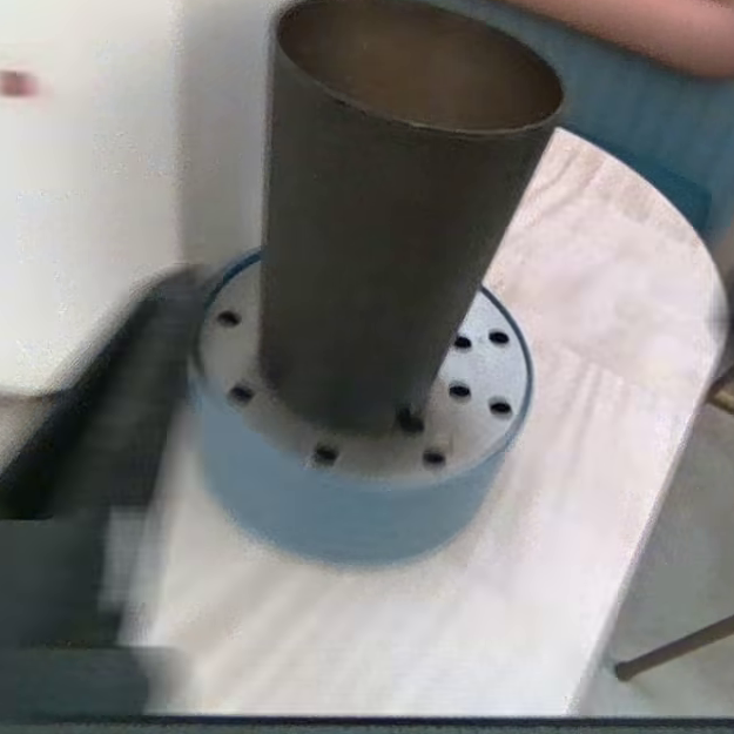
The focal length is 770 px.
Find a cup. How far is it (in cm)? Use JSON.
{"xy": [392, 216], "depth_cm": 19.0}
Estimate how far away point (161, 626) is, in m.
0.250
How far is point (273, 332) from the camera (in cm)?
24.6
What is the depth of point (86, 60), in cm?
20.2
